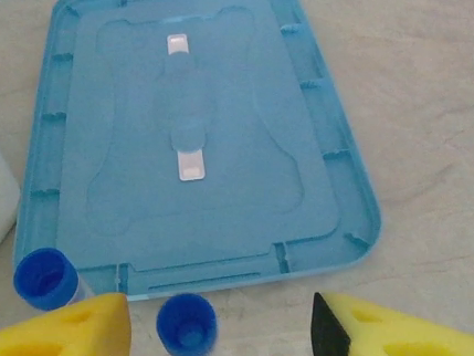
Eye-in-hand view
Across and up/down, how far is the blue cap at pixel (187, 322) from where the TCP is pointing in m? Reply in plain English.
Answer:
Roughly 0.009 metres to the left and 0.017 metres down.
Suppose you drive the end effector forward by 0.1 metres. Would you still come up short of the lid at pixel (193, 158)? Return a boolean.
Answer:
True
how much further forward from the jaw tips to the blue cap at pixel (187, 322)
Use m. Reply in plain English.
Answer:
Around 0.014 metres to go.
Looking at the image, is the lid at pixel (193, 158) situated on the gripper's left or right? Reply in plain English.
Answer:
Left for the lid at pixel (193, 158).
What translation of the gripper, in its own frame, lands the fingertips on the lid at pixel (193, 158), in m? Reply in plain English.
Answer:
Measured from the fingertips in the tool frame, the lid at pixel (193, 158) lies 0.018 metres to the left, 0.079 metres down and 0.228 metres forward.
